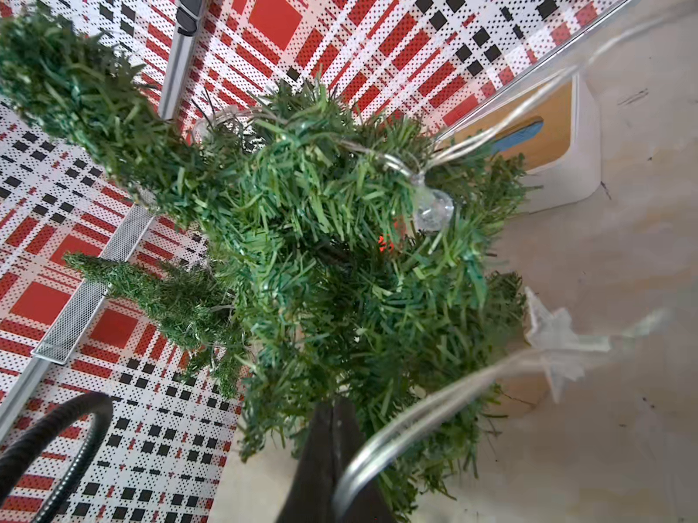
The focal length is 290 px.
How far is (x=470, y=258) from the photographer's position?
0.422 ft

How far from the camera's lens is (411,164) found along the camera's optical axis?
0.121m

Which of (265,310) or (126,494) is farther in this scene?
(126,494)

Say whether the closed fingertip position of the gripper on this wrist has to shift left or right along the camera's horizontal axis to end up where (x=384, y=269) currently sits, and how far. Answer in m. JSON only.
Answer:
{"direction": "right", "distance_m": 0.025}

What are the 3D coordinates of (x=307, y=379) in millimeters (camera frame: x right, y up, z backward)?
(-21, -55, -144)

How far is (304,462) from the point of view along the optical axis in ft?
0.231

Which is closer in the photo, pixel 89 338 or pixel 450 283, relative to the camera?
pixel 450 283

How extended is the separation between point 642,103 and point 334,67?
17.19 inches

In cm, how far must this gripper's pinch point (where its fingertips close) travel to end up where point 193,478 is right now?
80.6

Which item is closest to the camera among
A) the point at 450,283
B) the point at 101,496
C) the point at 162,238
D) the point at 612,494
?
the point at 450,283

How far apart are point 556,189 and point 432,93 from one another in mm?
343

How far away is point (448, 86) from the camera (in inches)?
21.61

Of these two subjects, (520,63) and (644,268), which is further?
(520,63)

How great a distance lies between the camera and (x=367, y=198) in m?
0.121

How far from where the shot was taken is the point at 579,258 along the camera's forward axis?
29.4 centimetres

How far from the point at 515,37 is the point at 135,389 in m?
0.983

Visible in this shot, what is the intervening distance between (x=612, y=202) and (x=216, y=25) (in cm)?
62.1

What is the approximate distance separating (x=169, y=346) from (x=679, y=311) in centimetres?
86.2

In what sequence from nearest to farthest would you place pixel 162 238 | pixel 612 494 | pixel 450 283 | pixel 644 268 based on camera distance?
pixel 450 283 → pixel 612 494 → pixel 644 268 → pixel 162 238

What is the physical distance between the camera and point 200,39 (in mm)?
514

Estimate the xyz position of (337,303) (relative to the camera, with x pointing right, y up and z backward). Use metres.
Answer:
(-0.007, -0.022, -0.163)

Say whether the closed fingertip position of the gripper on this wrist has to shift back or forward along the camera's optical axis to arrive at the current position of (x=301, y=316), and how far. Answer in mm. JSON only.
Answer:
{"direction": "forward", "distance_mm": 50}

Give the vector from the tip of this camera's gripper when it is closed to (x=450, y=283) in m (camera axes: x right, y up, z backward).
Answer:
(0.051, 0.040, -0.041)

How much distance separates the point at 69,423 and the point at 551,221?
396 millimetres

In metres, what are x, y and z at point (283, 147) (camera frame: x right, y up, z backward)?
(-0.029, 0.046, -0.124)

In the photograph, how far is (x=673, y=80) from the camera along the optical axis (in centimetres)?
29.8

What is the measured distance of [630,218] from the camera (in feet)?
0.906
